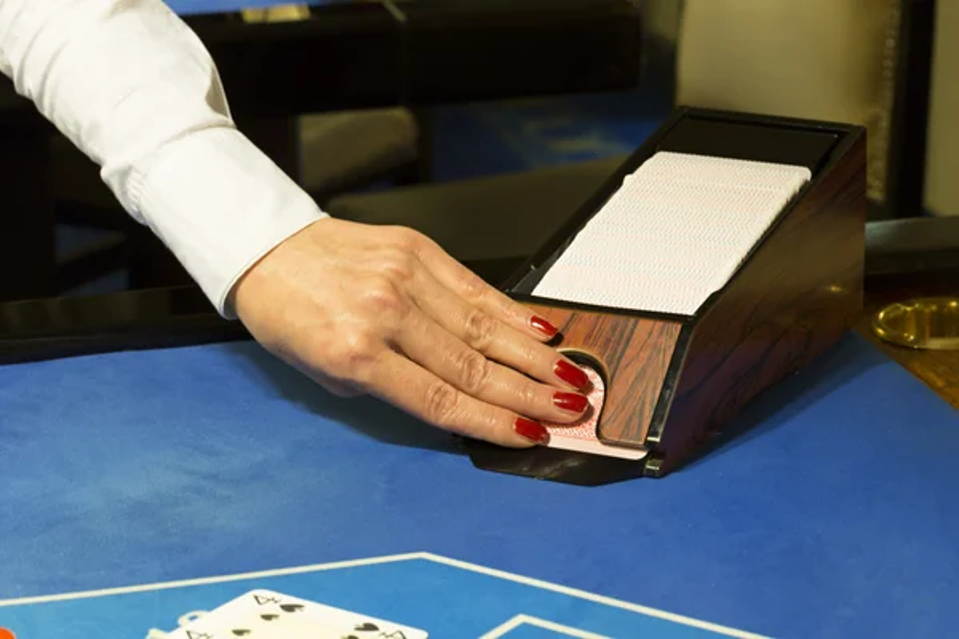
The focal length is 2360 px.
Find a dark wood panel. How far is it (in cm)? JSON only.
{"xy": [774, 307], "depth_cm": 114.3}
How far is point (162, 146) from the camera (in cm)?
118.4
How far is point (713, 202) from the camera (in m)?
1.184
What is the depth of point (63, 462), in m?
1.096
